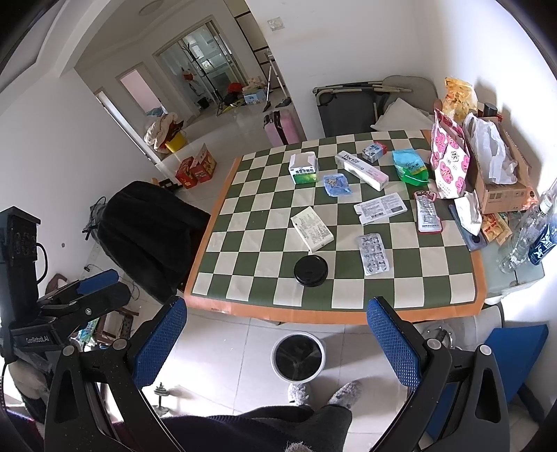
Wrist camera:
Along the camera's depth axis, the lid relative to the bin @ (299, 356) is closer.
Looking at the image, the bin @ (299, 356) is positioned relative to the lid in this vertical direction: down.
